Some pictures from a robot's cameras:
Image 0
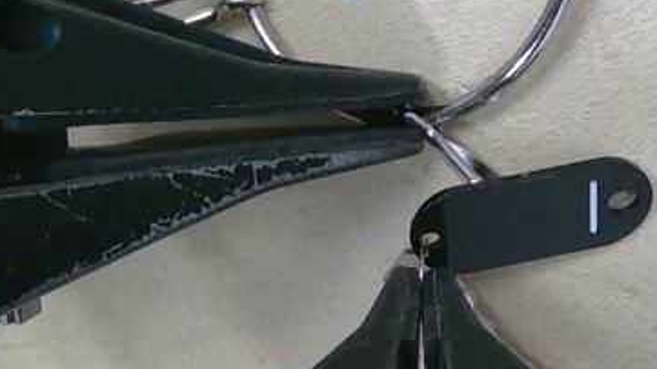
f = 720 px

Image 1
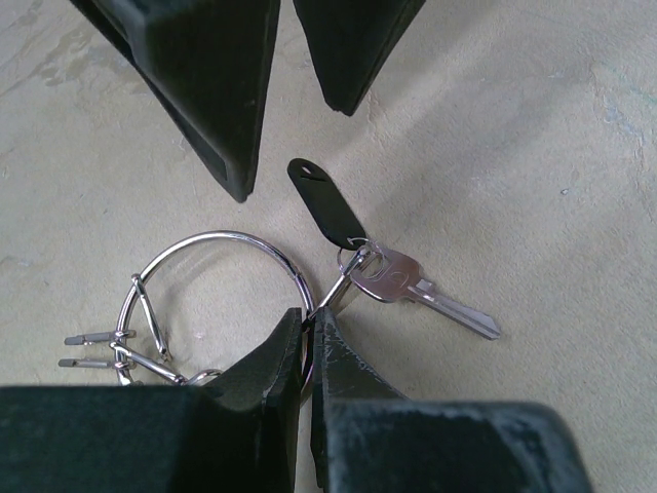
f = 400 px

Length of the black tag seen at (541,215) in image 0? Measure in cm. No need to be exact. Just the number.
5

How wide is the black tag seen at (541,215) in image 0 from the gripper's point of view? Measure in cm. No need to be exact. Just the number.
2

